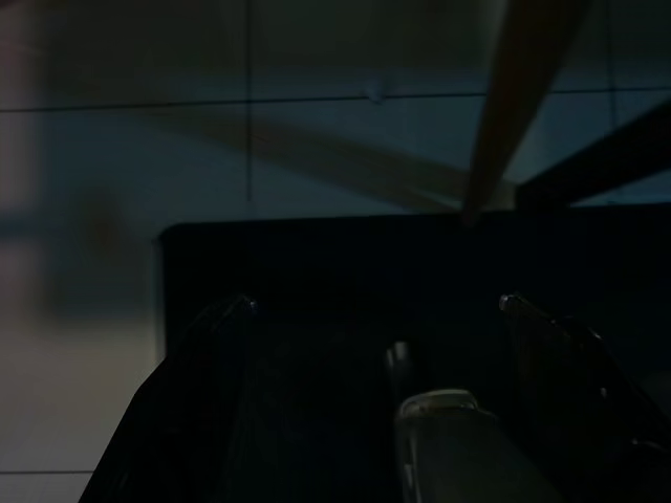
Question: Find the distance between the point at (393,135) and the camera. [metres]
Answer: 0.69 m

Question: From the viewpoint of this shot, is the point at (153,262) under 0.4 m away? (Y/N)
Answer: N

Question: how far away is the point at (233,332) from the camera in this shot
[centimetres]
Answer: 9 cm

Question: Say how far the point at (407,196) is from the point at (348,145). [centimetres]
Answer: 13 cm

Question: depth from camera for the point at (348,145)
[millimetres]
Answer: 689 mm

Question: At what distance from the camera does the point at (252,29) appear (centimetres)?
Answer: 71 cm

